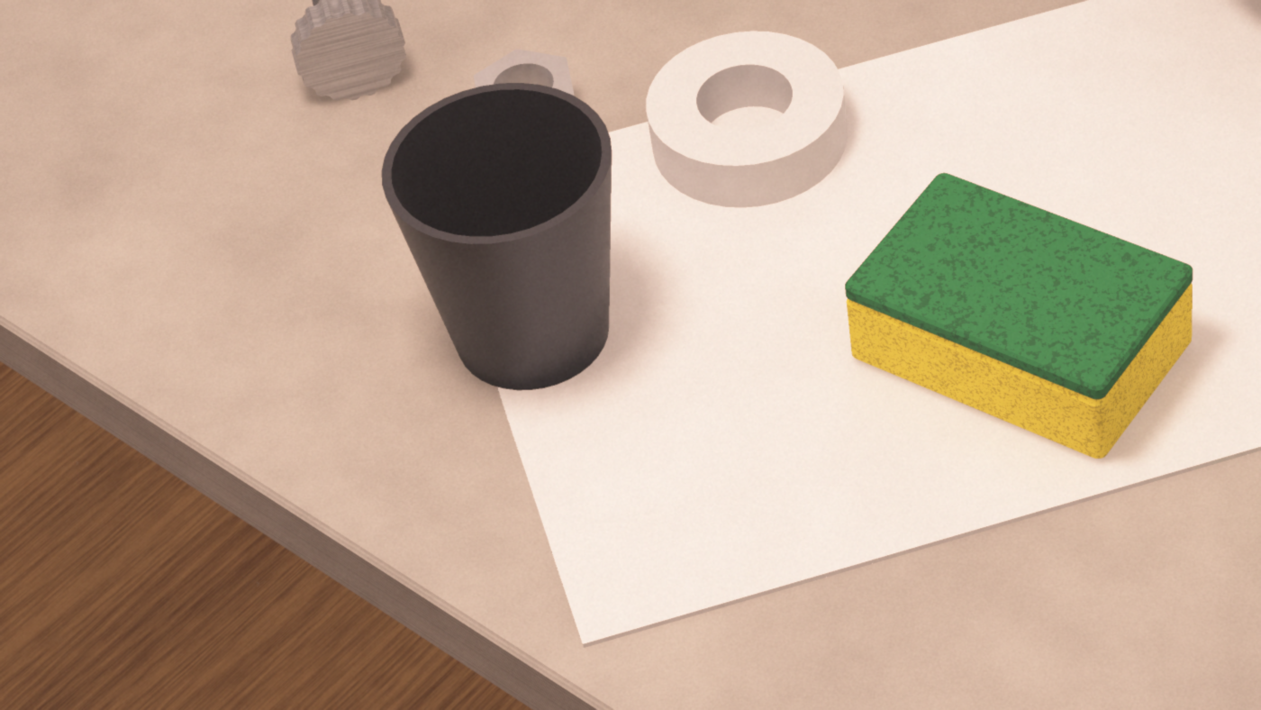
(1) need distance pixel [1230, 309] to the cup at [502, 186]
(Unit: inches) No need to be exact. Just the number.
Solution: 9
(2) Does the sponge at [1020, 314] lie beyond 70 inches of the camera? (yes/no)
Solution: No.
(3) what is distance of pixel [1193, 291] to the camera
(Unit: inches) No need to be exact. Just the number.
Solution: 37
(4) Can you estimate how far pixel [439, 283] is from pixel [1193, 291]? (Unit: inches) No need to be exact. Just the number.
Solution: 9
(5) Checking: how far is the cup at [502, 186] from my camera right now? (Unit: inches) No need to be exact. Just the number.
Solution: 38
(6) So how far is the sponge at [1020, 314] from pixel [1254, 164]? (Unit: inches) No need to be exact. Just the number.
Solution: 5
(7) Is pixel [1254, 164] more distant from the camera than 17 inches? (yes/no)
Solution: Yes.
